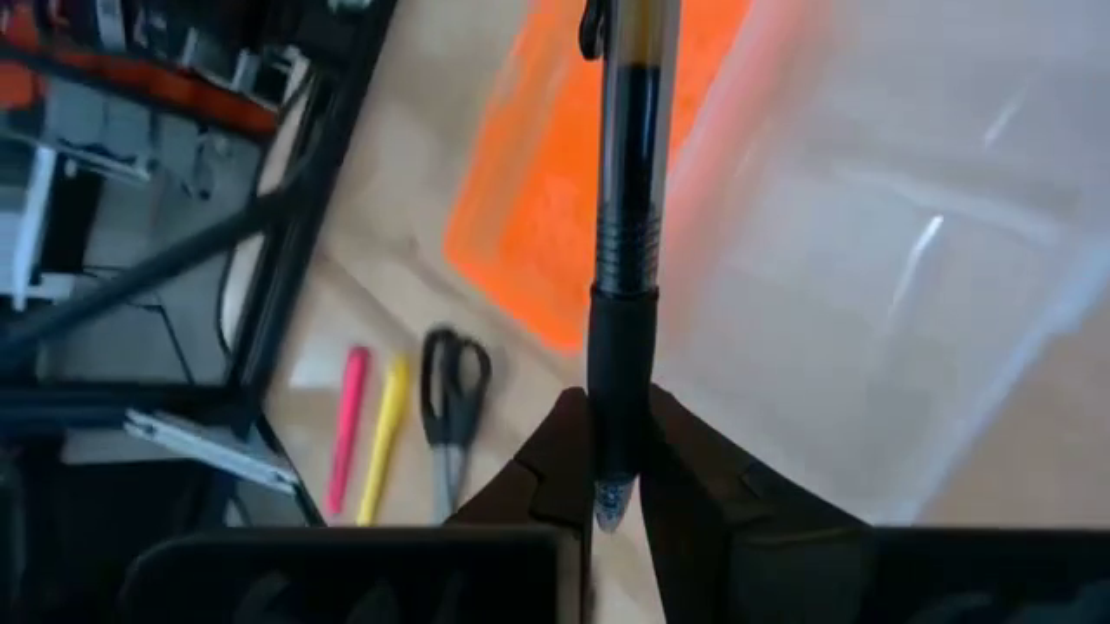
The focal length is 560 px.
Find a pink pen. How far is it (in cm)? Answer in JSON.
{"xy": [356, 371], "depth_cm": 43.1}
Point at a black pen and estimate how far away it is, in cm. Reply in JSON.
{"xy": [630, 26], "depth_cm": 7.2}
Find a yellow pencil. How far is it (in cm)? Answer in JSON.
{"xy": [394, 397], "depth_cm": 39.5}
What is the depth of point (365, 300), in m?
0.446
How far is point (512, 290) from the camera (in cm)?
32.1
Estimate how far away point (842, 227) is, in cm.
21.4
